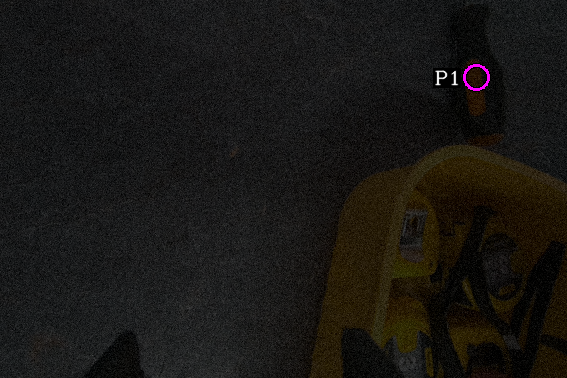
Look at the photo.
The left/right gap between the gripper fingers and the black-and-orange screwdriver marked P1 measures 0.168 metres to the right.
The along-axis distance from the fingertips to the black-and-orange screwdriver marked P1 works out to 0.165 metres.
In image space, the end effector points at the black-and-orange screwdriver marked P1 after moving up.
